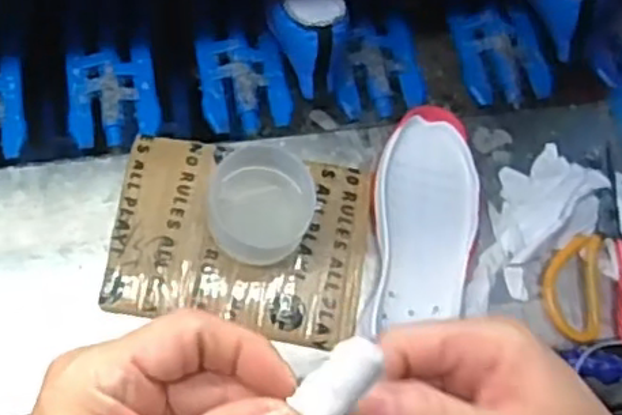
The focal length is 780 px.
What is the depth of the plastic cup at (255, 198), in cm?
71.9
